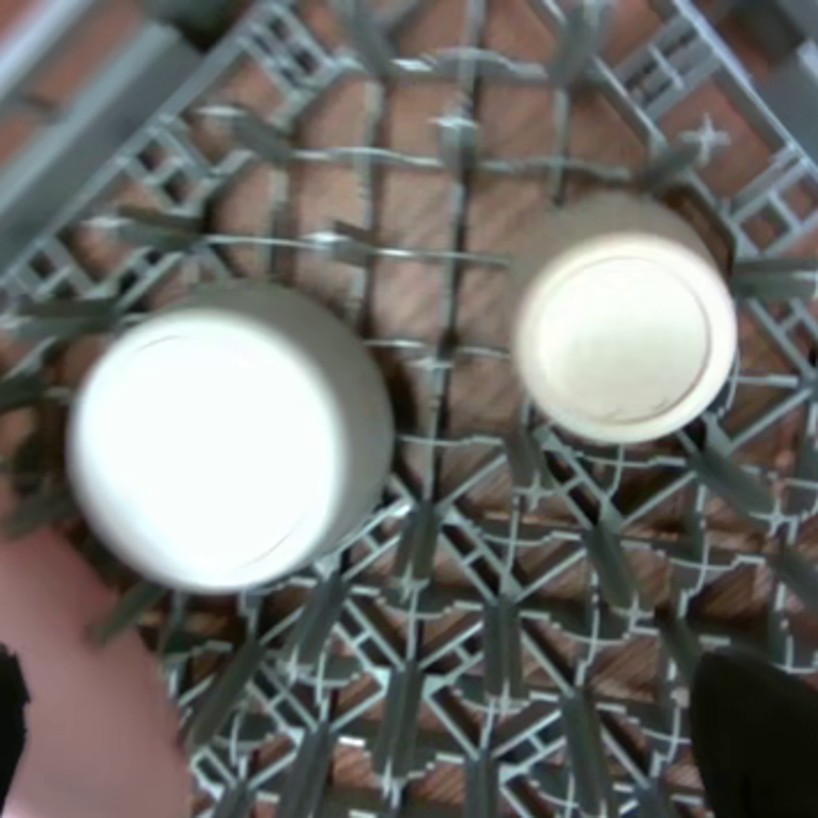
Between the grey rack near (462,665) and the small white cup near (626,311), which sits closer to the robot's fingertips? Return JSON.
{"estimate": "small white cup"}
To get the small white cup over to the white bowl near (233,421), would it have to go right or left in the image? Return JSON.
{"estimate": "left"}
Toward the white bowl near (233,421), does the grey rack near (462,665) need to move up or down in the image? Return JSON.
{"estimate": "up"}
